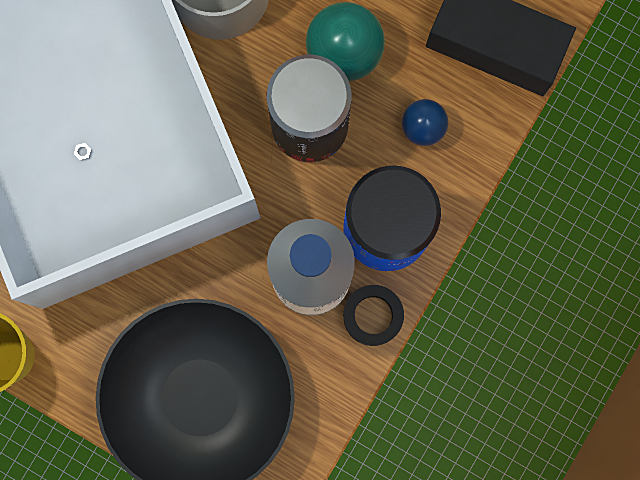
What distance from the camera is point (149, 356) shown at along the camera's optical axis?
1.159m

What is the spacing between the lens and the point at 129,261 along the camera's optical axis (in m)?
1.113

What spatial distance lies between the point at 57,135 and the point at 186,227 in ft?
0.628

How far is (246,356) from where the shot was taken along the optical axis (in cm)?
116.0

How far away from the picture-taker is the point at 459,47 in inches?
45.53

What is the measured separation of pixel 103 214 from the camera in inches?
46.45

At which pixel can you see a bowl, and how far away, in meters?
(195, 394), 1.162 meters

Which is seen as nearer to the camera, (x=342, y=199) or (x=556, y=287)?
(x=342, y=199)

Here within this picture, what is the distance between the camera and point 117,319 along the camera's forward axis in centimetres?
117.3

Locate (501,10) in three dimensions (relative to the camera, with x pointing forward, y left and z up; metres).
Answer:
(1.151, -0.151, 0.191)

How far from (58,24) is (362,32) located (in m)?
0.269

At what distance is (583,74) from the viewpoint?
7.086 feet

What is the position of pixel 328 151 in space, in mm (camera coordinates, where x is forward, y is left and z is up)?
(1153, -7, 74)

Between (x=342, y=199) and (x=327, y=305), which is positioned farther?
(x=342, y=199)

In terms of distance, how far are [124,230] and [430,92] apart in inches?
11.34

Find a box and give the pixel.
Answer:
[502,40]

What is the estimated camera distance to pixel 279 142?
3.787 ft

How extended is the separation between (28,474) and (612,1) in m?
1.160

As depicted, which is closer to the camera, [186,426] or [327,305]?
[327,305]
